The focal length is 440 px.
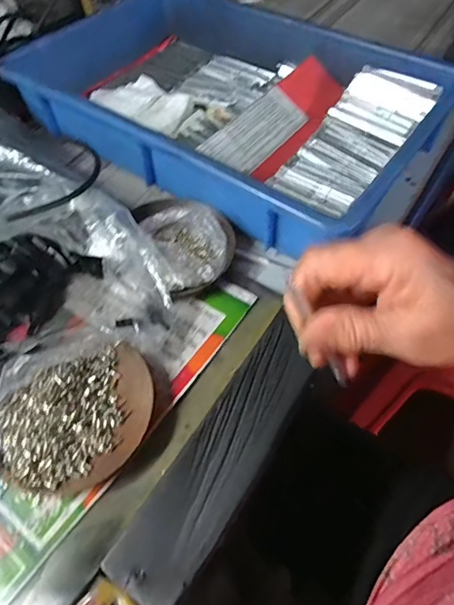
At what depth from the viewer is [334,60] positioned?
0.526 metres

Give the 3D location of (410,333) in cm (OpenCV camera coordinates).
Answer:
(8.9, 1.5, 21.6)

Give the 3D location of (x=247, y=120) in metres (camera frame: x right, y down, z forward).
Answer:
(0.021, -0.195, 0.471)

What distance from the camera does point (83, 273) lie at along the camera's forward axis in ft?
1.308

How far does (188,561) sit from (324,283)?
0.606ft

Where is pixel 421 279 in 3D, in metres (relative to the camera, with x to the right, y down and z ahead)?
(0.091, -0.011, 0.209)

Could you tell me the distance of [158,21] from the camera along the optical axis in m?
0.616

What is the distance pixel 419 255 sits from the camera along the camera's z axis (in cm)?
20.9

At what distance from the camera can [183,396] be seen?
334mm

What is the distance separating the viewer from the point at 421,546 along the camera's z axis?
38.5 cm

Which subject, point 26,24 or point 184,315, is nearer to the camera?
point 184,315

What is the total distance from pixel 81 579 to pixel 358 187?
1.279ft

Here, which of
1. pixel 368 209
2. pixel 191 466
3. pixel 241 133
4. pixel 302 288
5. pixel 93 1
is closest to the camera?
pixel 302 288

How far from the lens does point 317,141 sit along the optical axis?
47.3cm

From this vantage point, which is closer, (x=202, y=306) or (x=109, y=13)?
(x=202, y=306)

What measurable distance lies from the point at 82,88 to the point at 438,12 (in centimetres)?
61.2

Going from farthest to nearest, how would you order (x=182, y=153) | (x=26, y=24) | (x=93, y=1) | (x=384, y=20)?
(x=384, y=20) > (x=93, y=1) > (x=26, y=24) > (x=182, y=153)

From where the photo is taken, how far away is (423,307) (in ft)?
0.693

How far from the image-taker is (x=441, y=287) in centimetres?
21.0

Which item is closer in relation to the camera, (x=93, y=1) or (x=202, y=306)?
(x=202, y=306)

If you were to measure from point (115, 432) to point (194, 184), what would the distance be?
23.4cm

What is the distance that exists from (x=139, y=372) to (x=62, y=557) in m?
0.124

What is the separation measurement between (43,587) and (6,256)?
257mm
